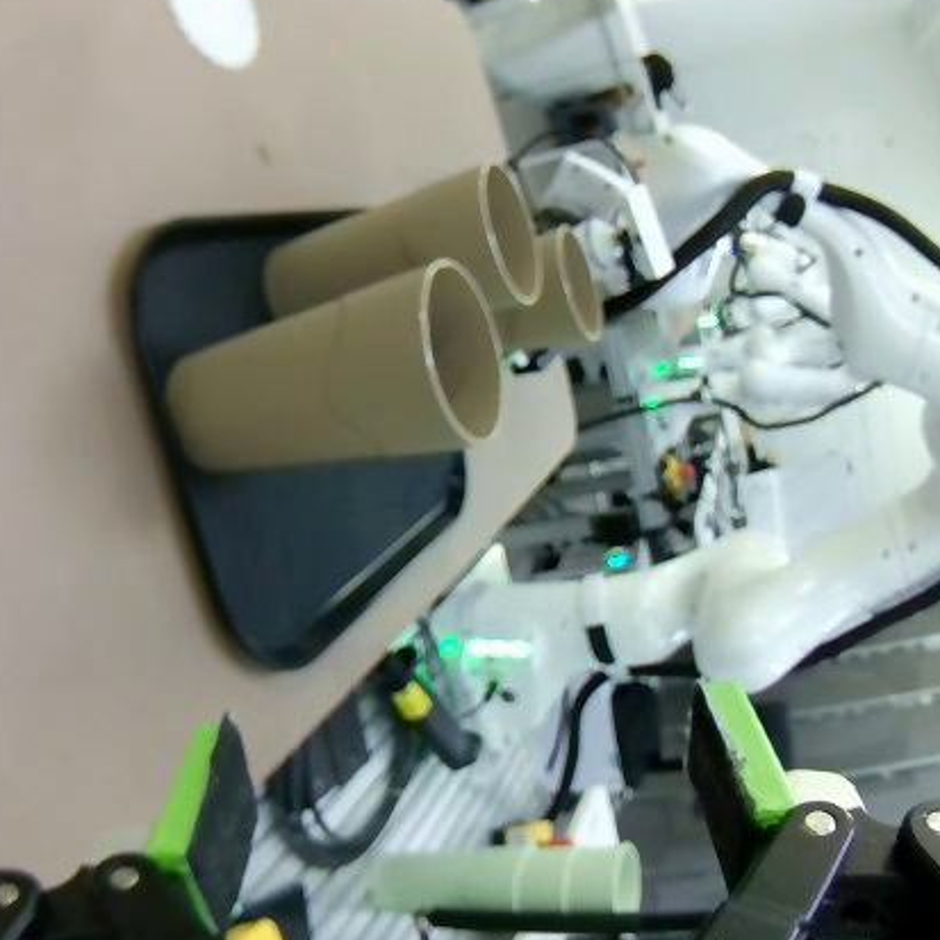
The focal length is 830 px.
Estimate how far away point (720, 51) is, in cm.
432.9
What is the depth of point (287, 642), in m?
0.47
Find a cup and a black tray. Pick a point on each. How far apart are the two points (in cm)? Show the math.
Cup: at (385, 369), depth ≈ 34.5 cm
Black tray: at (299, 545), depth ≈ 50.0 cm
Offset in the image plane ≈ 11.4 cm
Depth offset = 50.0 - 34.5 = 15.5 cm
Distance = √(offset in the image plane² + depth offset²) = √(11.4² + 15.5²) = 19.2 cm
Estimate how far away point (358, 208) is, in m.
0.64
